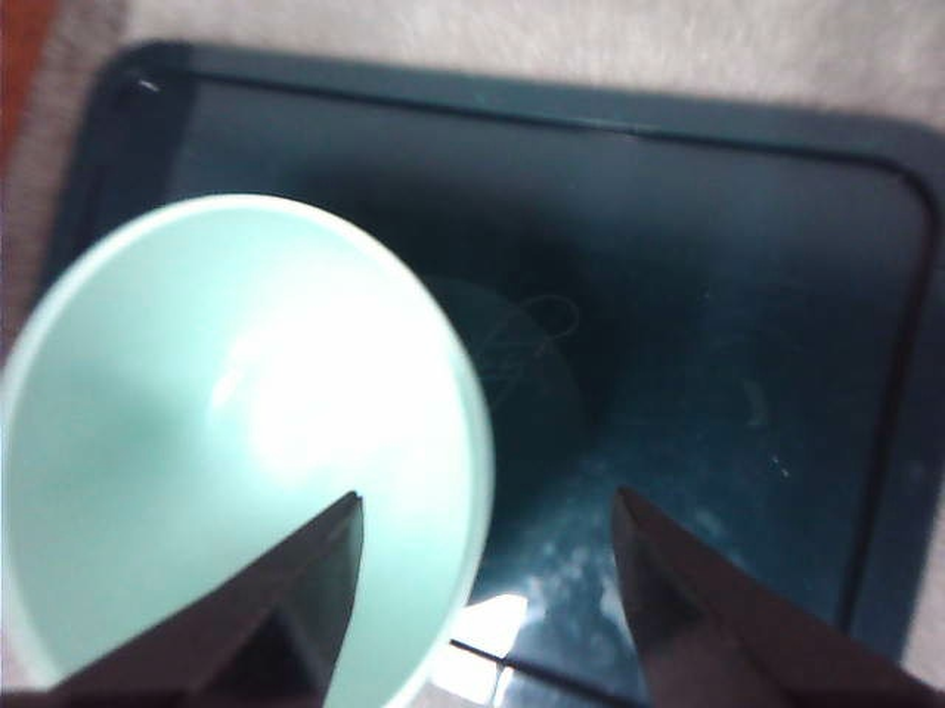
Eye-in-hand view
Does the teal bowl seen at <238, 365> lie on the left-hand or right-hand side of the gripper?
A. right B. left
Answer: B. left
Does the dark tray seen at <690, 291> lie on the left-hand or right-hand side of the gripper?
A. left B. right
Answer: B. right
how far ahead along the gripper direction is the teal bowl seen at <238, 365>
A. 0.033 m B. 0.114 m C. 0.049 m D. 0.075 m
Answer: D. 0.075 m
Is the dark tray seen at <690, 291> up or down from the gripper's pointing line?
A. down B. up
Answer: B. up
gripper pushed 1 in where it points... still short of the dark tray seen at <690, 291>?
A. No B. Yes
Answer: B. Yes
